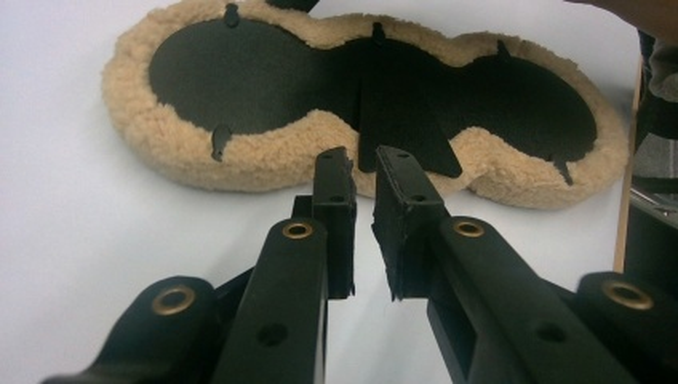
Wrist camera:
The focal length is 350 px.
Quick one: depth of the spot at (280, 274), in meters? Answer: Around 0.065 meters.
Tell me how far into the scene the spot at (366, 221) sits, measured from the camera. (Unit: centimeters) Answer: The camera is 18.6 centimeters from the spot at (366, 221).
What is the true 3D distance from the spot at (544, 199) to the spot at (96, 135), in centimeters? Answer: roughly 24.7 centimeters
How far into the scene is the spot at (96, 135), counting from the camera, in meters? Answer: Roughly 0.182 meters.
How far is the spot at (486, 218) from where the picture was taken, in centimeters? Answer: About 20.0 centimeters from the camera.
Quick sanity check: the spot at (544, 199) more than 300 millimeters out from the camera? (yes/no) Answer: no
